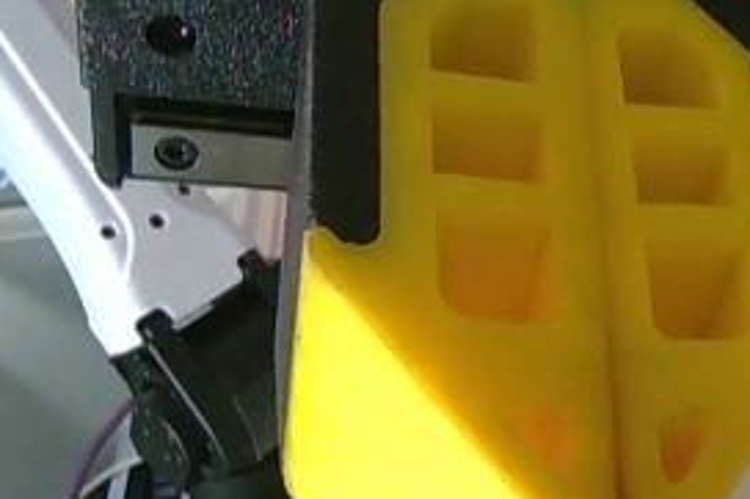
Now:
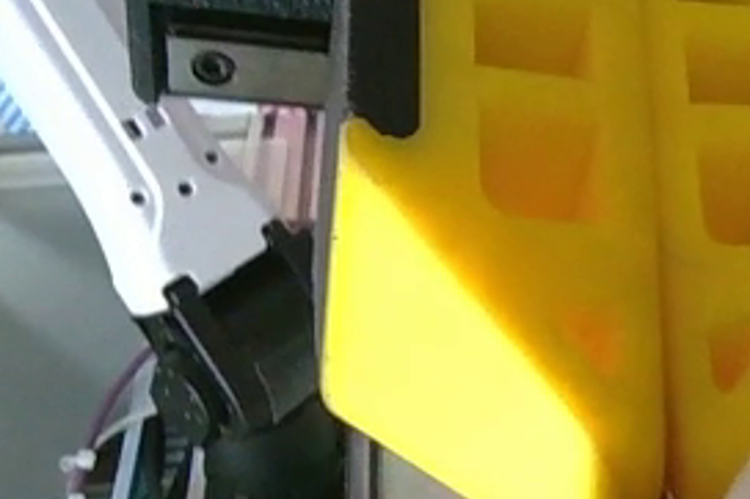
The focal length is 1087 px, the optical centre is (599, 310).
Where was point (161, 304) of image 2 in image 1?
[135, 340]
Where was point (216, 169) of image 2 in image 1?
[189, 200]
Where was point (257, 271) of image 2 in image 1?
[235, 304]
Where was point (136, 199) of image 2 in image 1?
[106, 233]
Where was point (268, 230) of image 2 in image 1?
[244, 261]
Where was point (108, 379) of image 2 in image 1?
[93, 429]
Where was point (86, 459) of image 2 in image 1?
out of view
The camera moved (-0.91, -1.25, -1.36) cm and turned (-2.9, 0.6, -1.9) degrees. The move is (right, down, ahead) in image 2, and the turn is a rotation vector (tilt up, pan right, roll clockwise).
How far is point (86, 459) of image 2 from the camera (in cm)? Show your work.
Same point in image 1: out of view, so can't triangulate
Estimated depth ≈ 54.9 cm
